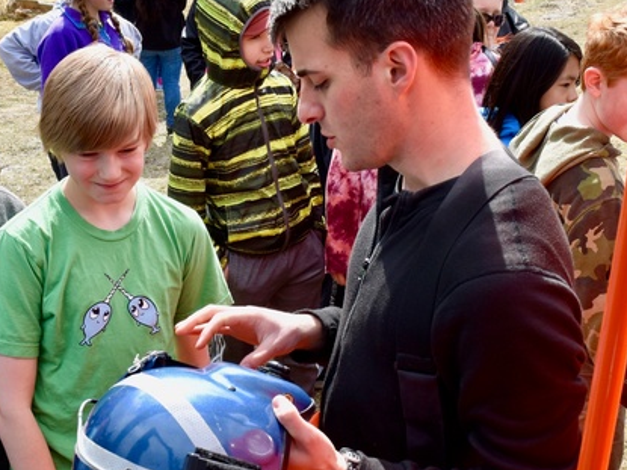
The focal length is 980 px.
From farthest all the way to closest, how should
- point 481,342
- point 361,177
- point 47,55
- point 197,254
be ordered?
point 47,55
point 361,177
point 197,254
point 481,342

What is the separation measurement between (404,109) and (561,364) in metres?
0.55

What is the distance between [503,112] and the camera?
4297mm

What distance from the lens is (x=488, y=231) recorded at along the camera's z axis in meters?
1.73

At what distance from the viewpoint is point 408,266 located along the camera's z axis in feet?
5.95

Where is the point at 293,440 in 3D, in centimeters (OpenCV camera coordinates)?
(-4, 36, 171)

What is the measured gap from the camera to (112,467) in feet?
5.71

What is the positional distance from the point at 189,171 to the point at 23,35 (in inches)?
111

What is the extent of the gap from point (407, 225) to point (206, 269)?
900 millimetres

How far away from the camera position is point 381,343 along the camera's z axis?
184 cm

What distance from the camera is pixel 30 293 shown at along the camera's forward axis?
7.47 ft

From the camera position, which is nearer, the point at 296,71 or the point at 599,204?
the point at 296,71

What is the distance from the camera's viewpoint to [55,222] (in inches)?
92.3

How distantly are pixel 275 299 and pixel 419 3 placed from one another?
2491 mm

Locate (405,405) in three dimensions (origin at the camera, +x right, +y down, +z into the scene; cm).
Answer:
(17, 31, 181)

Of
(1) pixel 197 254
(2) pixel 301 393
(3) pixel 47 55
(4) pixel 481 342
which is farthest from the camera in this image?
(3) pixel 47 55

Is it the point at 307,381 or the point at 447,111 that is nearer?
the point at 447,111

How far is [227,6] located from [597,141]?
1.59 m

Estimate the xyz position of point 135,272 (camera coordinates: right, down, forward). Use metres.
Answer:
(-0.45, 0.09, 2.43)

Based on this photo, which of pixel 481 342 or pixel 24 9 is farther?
pixel 24 9

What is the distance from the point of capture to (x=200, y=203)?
13.3 feet

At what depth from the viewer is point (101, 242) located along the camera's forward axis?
7.82 ft

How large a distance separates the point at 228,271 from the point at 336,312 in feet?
5.71
